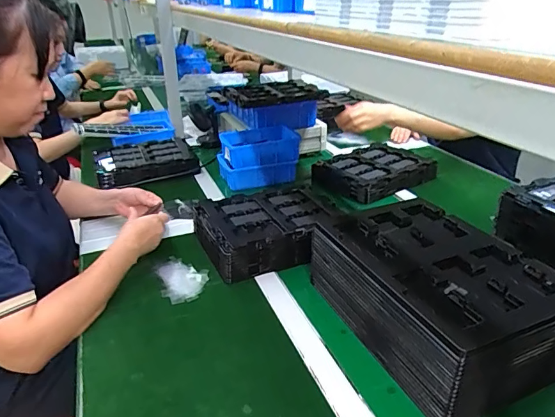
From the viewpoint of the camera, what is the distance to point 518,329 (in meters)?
0.49

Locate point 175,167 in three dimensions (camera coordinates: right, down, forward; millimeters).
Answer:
(-288, -115, 1210)

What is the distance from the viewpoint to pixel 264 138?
123.1 centimetres

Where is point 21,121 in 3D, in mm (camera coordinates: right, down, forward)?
(-411, -140, 689)

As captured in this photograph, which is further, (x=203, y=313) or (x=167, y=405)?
(x=203, y=313)

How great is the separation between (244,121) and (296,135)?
10.92 inches

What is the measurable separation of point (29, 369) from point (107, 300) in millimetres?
144

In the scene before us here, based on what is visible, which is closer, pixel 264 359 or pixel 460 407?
pixel 460 407

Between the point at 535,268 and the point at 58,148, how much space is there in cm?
140.0

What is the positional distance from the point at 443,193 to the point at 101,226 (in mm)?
839

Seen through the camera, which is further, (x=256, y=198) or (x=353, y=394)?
(x=256, y=198)

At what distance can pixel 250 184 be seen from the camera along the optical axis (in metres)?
1.17

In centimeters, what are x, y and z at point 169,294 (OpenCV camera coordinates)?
(-19.0, 15.1, 75.2)

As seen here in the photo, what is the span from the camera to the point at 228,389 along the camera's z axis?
1.865ft

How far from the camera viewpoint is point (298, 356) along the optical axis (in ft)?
2.02

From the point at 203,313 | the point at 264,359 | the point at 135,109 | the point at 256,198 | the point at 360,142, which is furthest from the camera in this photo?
the point at 135,109

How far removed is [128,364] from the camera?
1.992ft

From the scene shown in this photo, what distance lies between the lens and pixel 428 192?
112.5 centimetres

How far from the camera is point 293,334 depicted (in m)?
0.65

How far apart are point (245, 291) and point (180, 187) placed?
1.814ft

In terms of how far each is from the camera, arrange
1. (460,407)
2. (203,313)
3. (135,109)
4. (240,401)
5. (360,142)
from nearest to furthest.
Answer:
(460,407) < (240,401) < (203,313) < (360,142) < (135,109)

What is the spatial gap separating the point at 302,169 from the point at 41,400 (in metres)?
0.93

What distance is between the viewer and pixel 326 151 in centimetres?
141.1
